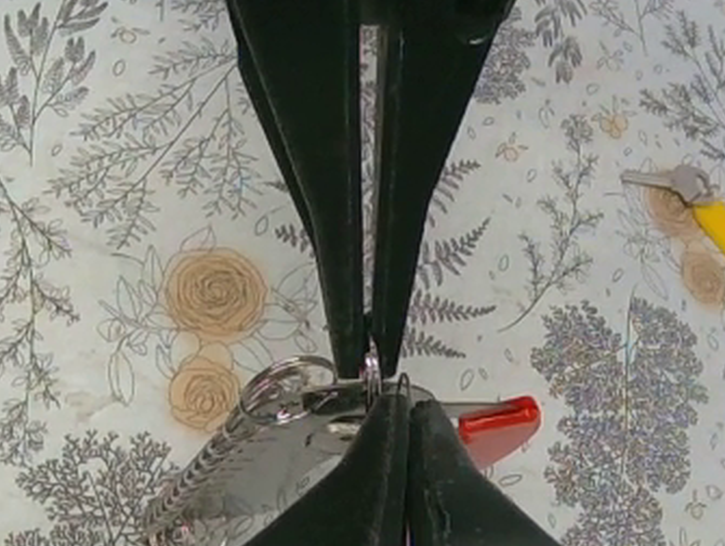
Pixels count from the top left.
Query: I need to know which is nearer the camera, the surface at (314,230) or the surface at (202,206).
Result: the surface at (314,230)
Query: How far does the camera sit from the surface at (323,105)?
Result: 13.7 cm
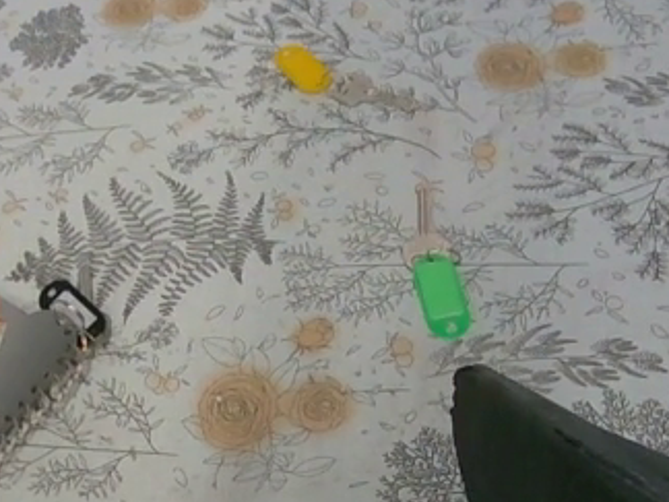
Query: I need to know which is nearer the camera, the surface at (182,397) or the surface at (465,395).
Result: the surface at (465,395)
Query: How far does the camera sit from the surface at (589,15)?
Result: 52.1 cm
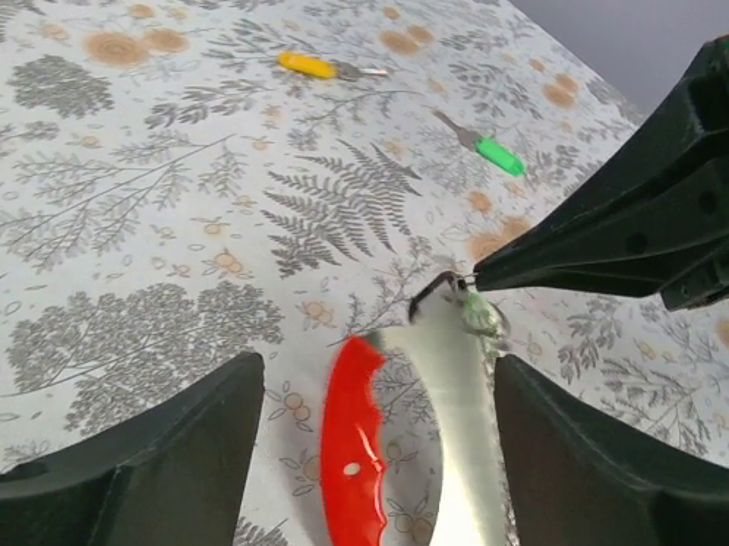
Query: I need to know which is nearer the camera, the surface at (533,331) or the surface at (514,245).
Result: the surface at (514,245)
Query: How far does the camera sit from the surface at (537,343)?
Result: 37.3 cm
